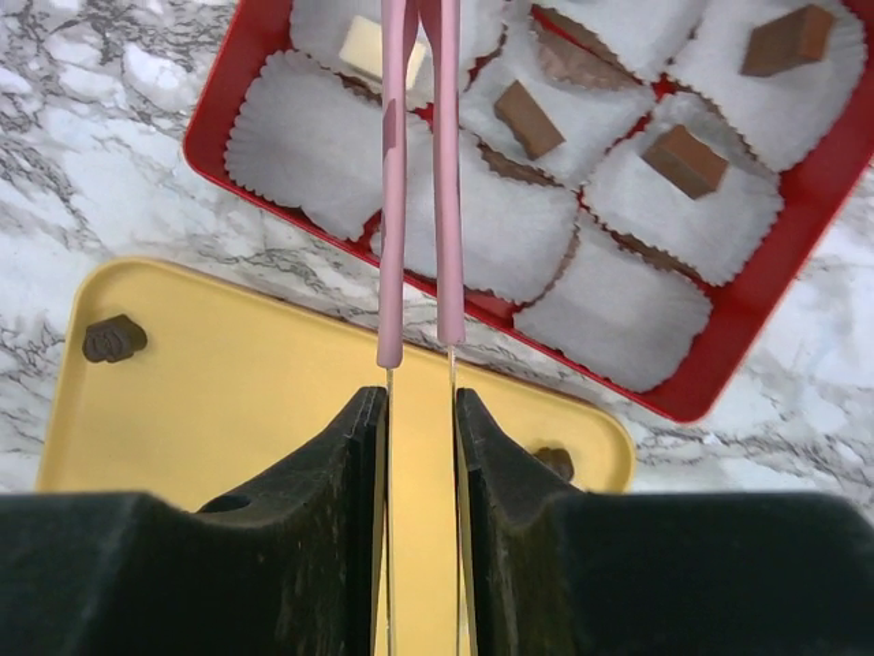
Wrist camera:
- To get my fingers lined up with the yellow tray seen at <241, 375>, which way and how far do I move sideways?
- Left by 0.102 metres
- Would the red box seen at <814, 190> remain out ahead of the end effector after it moves 0.2 metres forward?
- No
- Along the approach axis only, how far from the fingertips to the yellow tray seen at <241, 375>?
- 0.089 metres
- Right or left: which way to slide the gripper toward the red box seen at <814, 190>?
- Right
